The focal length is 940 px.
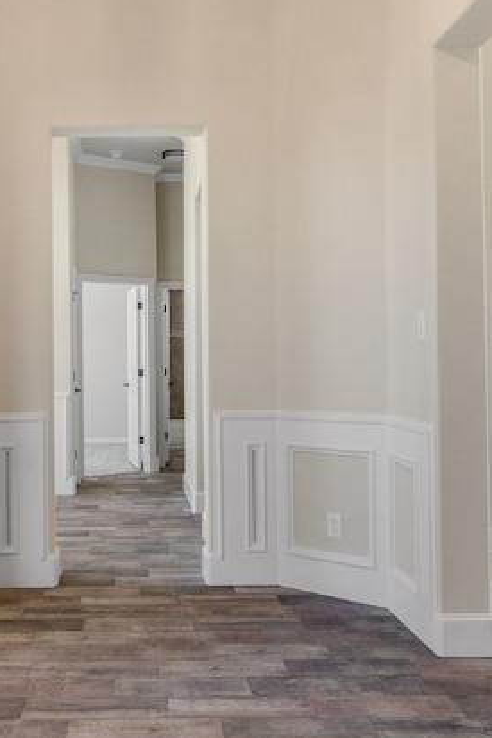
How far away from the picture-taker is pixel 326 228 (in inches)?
190

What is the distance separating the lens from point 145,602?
4686mm

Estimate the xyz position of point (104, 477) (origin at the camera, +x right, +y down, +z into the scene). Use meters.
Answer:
(-1.51, 1.15, 9.86)

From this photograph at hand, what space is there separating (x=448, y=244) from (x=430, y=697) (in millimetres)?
1771

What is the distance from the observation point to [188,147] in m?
7.53

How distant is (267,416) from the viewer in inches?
197

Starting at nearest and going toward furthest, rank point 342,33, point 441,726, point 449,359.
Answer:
1. point 441,726
2. point 449,359
3. point 342,33

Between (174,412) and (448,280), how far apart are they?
8.14 m

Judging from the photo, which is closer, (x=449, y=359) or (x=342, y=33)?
(x=449, y=359)

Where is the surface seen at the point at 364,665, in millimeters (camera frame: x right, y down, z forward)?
(456, 1171, 3810)

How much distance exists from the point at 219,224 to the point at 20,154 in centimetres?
111

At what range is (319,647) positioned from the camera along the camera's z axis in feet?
13.2

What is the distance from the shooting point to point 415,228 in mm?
4227

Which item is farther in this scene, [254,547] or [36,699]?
[254,547]

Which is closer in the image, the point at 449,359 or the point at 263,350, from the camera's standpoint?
the point at 449,359

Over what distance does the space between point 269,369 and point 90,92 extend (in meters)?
1.74

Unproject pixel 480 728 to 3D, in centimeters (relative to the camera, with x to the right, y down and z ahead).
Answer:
(76, 118, 323)

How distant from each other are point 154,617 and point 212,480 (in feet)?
2.93

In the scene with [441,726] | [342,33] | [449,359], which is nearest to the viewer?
[441,726]

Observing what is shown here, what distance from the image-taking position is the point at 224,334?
498cm

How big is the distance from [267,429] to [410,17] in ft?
6.89

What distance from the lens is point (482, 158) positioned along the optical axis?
4.14m

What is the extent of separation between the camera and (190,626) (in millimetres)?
4298
